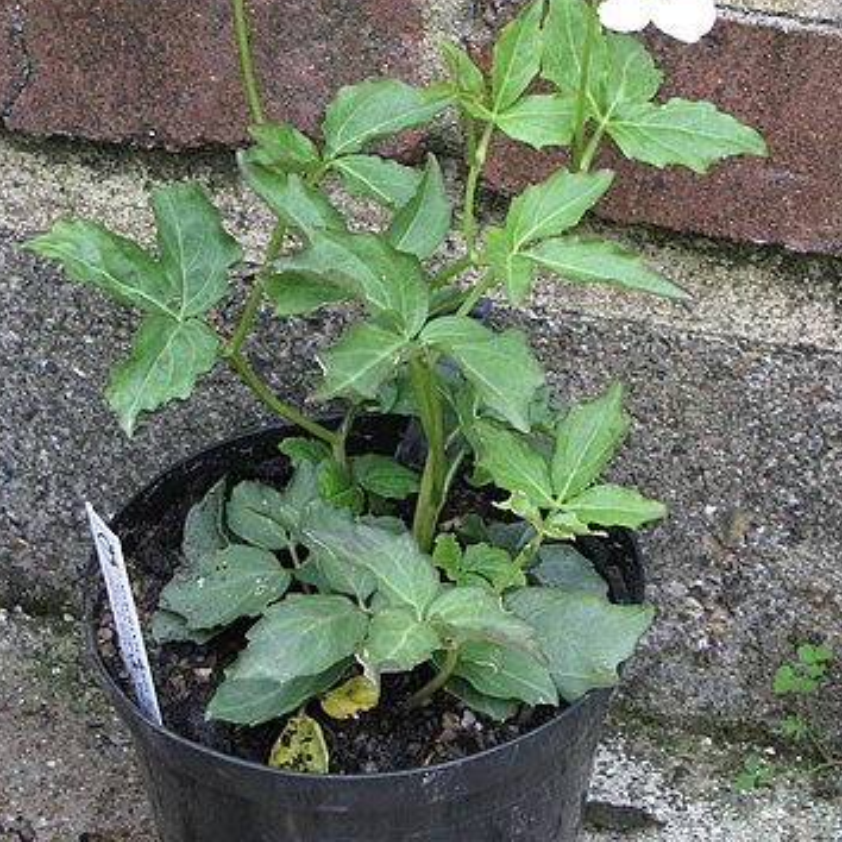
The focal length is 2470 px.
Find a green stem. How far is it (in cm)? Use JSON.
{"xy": [431, 453], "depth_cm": 113.6}
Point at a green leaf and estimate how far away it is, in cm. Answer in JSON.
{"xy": [600, 265], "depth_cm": 102.8}
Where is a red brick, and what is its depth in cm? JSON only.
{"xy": [189, 48], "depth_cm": 126.7}
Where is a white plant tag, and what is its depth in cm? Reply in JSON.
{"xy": [124, 614], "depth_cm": 115.6}
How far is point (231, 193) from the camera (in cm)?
131.5
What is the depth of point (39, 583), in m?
1.444
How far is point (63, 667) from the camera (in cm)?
141.9
